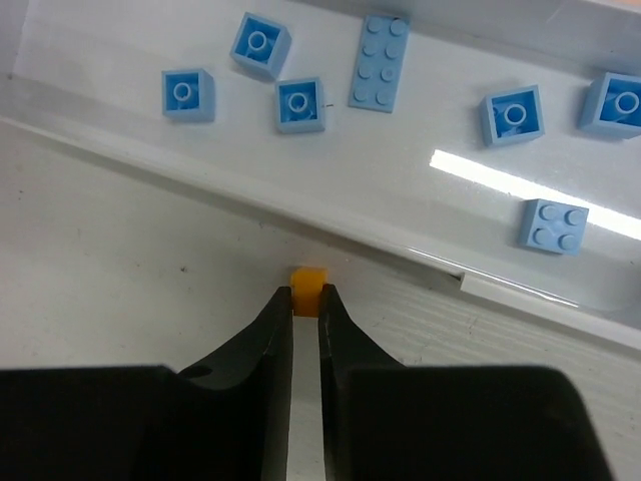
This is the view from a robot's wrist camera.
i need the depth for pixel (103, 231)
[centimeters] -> Around 17 centimeters
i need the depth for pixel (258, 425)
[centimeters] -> Around 7 centimeters
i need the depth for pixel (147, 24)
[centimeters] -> Around 15 centimeters
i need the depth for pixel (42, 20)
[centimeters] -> Around 16 centimeters
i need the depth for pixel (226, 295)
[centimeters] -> Around 16 centimeters
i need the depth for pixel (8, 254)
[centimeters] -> Around 17 centimeters
